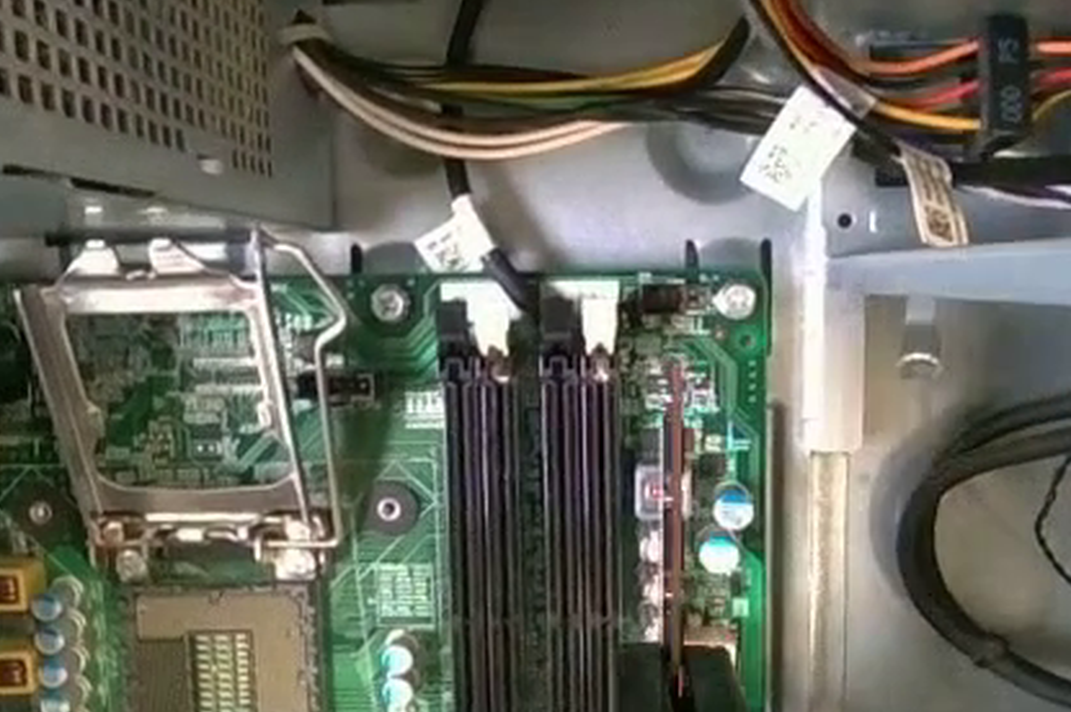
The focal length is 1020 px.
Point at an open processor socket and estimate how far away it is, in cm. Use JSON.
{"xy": [218, 672], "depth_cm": 22.1}
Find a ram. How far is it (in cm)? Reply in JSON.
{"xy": [672, 517], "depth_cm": 21.0}
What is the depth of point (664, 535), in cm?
21.1
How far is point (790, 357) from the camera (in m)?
0.22
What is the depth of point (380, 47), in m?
0.22
